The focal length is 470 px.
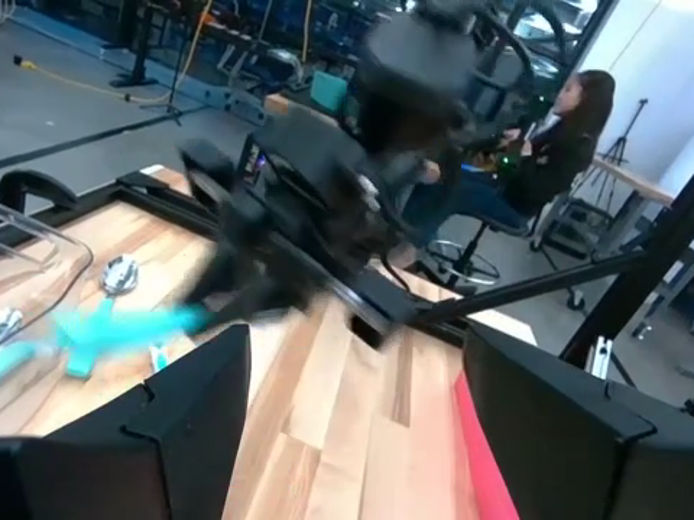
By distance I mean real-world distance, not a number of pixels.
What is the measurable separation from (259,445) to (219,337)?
355 millimetres

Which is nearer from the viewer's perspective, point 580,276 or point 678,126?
point 580,276

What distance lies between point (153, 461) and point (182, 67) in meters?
5.113

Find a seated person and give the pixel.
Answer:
(566, 137)

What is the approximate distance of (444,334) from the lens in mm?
712

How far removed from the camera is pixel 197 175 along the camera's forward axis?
315 mm

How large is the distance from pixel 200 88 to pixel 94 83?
1050 millimetres

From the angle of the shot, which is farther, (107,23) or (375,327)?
(107,23)

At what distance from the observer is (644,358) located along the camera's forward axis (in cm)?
338.0

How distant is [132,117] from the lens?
349.6 cm

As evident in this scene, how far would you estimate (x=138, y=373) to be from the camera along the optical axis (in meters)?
0.427

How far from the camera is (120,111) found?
3.522 m

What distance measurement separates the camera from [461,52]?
27.1 cm

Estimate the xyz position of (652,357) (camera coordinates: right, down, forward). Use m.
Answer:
(2.174, 0.698, 3.461)

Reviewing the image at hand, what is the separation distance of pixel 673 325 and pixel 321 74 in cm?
385.2

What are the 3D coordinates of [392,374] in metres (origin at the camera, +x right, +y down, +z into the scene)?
(0.056, 0.144, 0.589)

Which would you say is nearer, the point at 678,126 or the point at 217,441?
the point at 217,441

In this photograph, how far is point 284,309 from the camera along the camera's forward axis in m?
0.296
